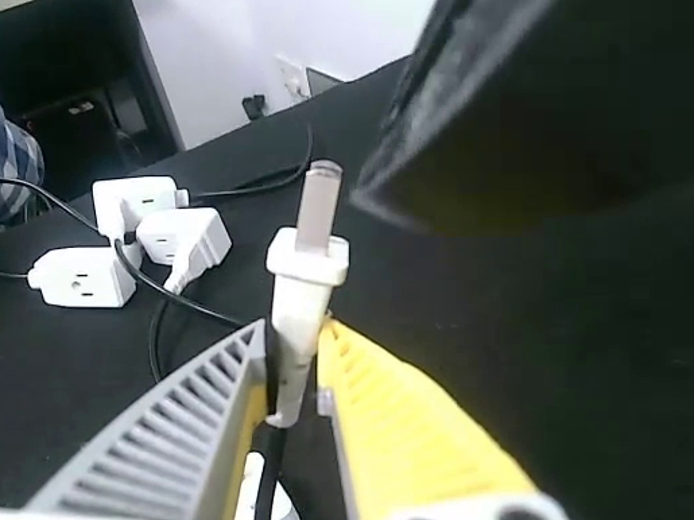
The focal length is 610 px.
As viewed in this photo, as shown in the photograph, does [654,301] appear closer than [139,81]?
Yes

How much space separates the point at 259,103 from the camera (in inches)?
63.60

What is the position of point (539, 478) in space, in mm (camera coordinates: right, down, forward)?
(69, 79, 231)

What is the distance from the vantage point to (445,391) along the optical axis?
0.266m

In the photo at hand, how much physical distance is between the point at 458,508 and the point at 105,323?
29.1 cm

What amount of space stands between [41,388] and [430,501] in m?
0.276

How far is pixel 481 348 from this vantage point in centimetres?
28.1

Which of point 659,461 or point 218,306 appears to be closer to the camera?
point 659,461

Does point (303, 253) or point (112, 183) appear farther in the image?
point (112, 183)

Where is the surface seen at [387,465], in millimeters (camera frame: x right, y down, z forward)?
(6, 28, 87)

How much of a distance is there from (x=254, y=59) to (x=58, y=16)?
1.525 feet

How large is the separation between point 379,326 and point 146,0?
1.380m

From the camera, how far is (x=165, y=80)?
1.542 meters

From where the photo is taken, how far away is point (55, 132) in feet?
4.689

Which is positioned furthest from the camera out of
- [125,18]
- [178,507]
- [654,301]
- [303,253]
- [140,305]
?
[125,18]

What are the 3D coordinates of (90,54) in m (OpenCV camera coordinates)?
(-0.603, -0.484, 1.396)

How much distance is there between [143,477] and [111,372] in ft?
0.785

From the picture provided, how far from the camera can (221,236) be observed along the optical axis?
35.3 cm

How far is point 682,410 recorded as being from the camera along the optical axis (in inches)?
9.60

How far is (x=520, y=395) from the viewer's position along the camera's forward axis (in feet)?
0.851

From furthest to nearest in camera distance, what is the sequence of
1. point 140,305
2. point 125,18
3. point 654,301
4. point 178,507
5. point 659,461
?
point 125,18
point 140,305
point 654,301
point 659,461
point 178,507

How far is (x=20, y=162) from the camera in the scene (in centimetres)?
63.9

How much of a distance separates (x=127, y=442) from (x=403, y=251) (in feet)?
0.865
